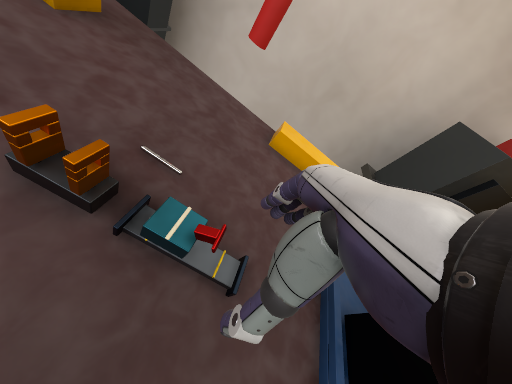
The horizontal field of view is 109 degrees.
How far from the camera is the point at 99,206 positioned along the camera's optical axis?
0.916 ft

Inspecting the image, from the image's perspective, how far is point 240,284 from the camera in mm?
342

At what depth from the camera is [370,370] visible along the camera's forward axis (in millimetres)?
317

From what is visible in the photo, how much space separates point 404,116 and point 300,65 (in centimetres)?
101.1

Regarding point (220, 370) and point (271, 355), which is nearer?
point (220, 370)

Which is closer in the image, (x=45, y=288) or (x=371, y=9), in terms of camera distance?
(x=45, y=288)

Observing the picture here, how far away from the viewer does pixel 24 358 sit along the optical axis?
0.601 ft

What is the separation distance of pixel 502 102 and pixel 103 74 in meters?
2.442

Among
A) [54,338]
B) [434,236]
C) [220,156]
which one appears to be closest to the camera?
[434,236]

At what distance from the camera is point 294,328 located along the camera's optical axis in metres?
0.354

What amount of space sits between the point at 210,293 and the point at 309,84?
1.844 meters

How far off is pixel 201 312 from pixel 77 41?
650mm

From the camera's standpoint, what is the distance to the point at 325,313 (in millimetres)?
393

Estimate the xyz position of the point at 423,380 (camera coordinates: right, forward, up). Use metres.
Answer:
(0.238, 0.262, -0.268)

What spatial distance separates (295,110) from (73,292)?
195.0 cm

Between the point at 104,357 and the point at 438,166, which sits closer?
the point at 104,357

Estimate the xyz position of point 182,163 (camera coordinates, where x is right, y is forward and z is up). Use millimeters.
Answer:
(-165, 413, 64)

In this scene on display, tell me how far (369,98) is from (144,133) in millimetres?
1845

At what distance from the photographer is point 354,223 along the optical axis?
0.064 m

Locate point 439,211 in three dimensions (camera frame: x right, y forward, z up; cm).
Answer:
(5.2, 5.2, -0.6)

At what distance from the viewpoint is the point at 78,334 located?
20.9 centimetres

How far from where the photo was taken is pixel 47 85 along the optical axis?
33.9 cm

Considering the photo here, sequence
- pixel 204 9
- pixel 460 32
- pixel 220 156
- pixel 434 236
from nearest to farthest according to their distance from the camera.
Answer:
1. pixel 434 236
2. pixel 220 156
3. pixel 460 32
4. pixel 204 9
